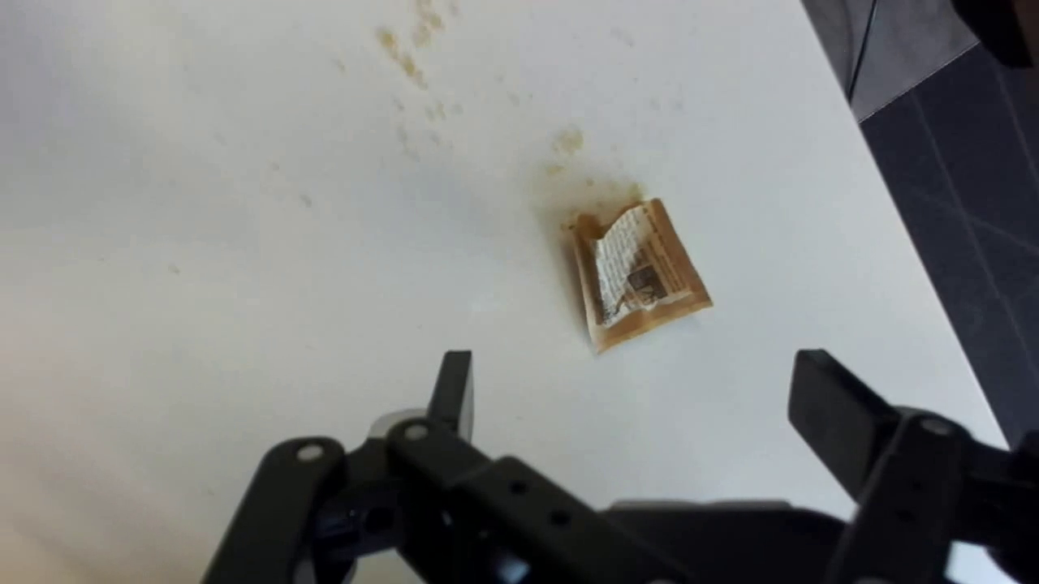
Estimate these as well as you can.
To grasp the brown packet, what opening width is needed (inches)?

1.6 inches

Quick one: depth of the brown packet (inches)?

8.9 inches

